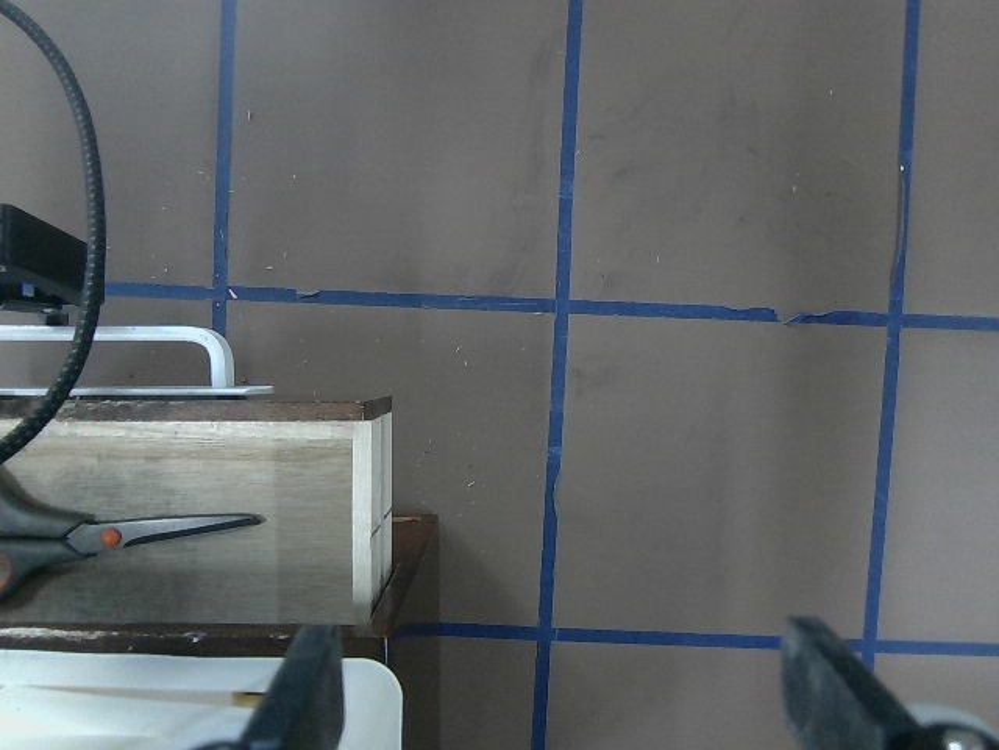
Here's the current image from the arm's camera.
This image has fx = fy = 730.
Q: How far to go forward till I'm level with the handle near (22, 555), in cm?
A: Estimated 21.5 cm.
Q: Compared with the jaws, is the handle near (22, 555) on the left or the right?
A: For the handle near (22, 555), it's left.
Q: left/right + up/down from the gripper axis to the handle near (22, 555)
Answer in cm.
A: You'd move 26.9 cm to the left and 6.0 cm down.
